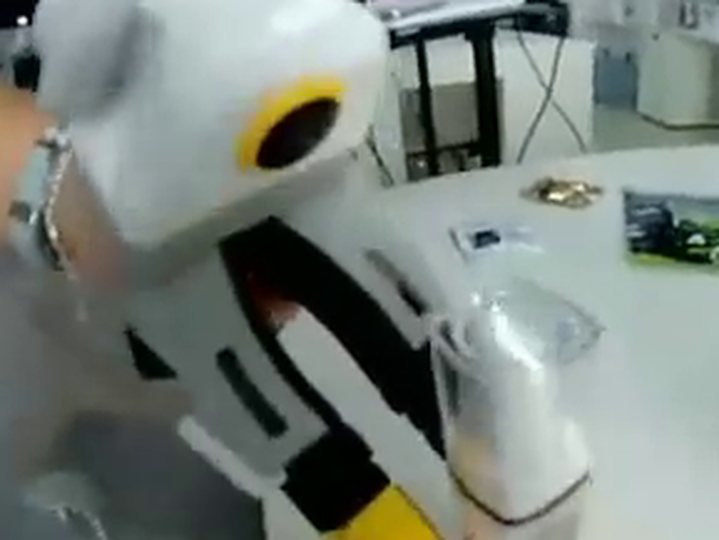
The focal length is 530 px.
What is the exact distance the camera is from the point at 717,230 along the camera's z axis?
1.166 feet

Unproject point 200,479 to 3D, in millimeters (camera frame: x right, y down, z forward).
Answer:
(-86, 100, 242)

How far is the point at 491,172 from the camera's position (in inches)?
21.19

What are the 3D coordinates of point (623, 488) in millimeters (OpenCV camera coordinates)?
(106, 90, 181)

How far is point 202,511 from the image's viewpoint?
0.223 meters

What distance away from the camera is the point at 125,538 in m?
0.214

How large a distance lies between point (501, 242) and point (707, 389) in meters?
0.202

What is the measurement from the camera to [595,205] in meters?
0.428

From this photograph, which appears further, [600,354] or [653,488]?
[600,354]

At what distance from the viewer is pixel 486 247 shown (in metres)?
0.388

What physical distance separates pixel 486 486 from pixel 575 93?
2102 millimetres

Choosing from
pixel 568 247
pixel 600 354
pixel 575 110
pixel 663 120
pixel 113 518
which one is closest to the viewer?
pixel 113 518

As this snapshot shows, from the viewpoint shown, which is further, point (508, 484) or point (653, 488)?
point (653, 488)

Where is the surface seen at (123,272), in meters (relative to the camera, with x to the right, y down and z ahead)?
(-0.060, -0.002, 0.122)

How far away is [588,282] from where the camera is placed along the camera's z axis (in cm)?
32.2

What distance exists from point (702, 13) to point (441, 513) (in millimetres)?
3633

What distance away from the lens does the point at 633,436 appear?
0.204 meters

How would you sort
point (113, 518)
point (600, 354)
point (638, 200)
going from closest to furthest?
point (113, 518), point (600, 354), point (638, 200)

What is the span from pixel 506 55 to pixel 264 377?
197.2cm

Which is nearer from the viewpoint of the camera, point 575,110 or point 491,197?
point 491,197

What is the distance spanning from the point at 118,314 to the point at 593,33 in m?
4.414

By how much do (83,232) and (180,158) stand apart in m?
0.044

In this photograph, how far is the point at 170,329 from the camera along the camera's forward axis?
0.128 m
